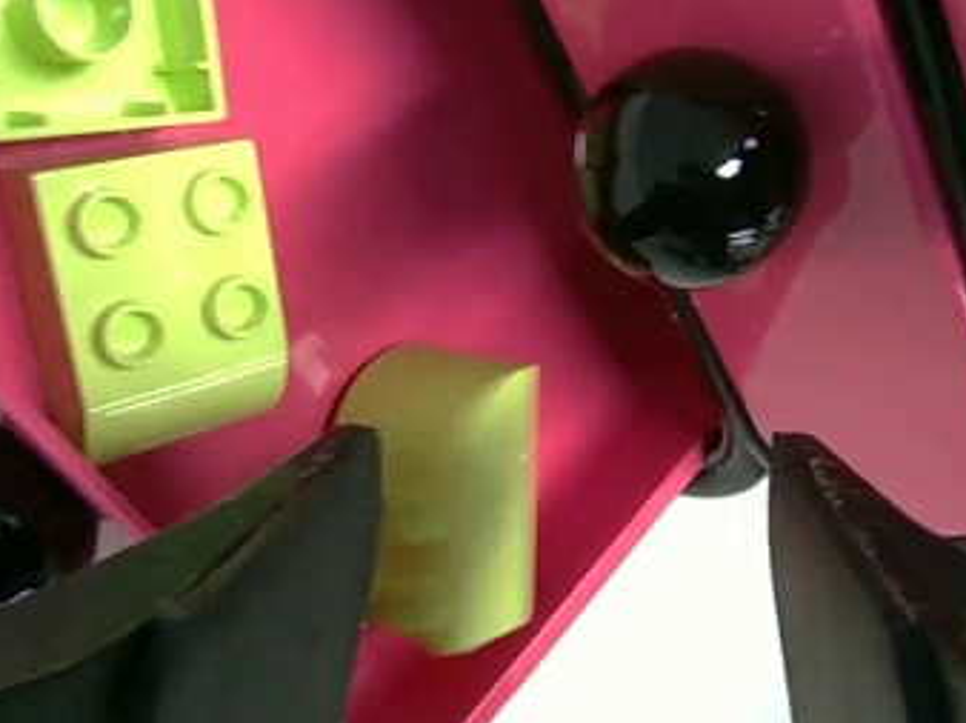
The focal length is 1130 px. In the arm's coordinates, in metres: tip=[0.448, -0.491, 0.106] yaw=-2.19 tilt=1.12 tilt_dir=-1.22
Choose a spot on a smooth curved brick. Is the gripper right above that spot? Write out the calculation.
Smooth curved brick: pixel (438, 492)
Where the gripper would land: (401, 429)
Error right in the picture ≈ 0.004 m
Error up in the picture ≈ -0.011 m
Picture right, in the arm's axes = (cos(yaw), sin(yaw)) = (cos(-2.19), sin(-2.19)) = (-0.580, -0.814)
Picture up, in the arm's axes = (-sin(yaw), cos(yaw)) = (0.814, -0.580)
Move = error right × picture right + error up × picture up = 0.004 × (-0.580, -0.814) + (-0.011) × (0.814, -0.580) = (-0.011, 0.003) m
Goal = tip + move = (0.448, -0.491) + (-0.011, 0.003) = (0.437, -0.488) m
Distance to move = √((-0.011)² + 0.003²) = 0.011 m
Lined up (within 0.02 m)? 0.011 < 0.02, so yes
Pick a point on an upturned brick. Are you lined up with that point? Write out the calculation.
Upturned brick: pixel (52, 10)
Where the gripper would land: (401, 429)
Error right in the picture ≈ -0.047 m
Error up in the picture ≈ 0.057 m
Picture right, in the arm's axes = (cos(yaw), sin(yaw)) = (cos(-2.19), sin(-2.19)) = (-0.580, -0.814)
Picture up, in the arm's axes = (-sin(yaw), cos(yaw)) = (0.814, -0.580)
Move = error right × picture right + error up × picture up = -0.047 × (-0.580, -0.814) + 0.057 × (0.814, -0.580) = (0.074, 0.005) m
Goal = tip + move = (0.448, -0.491) + (0.074, 0.005) = (0.522, -0.486) m
Distance to move = √(0.074² + 0.005²) = 0.074 m
Lined up (within 0.02 m)? 0.074 ≥ 0.02, so no
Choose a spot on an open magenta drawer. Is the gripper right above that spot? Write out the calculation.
Open magenta drawer: pixel (375, 90)
Where the gripper would land: (401, 429)
Error right in the picture ≈ 0.015 m (as if seen from straight overhead; perspective puts the point's pixel left of the landing spot)
Error up in the picture ≈ 0.056 m
Picture right, in the arm's axes = (cos(yaw), sin(yaw)) = (cos(-2.19), sin(-2.19)) = (-0.580, -0.814)
Picture up, in the arm's axes = (-sin(yaw), cos(yaw)) = (0.814, -0.580)
Move = error right × picture right + error up × picture up = 0.015 × (-0.580, -0.814) + 0.056 × (0.814, -0.580) = (0.037, -0.045) m
Goal = tip + move = (0.448, -0.491) + (0.037, -0.045) = (0.485, -0.536) m
Distance to move = √(0.037² + (-0.045)²) = 0.058 m
Lined up (within 0.02 m)? 0.058 ≥ 0.02, so no
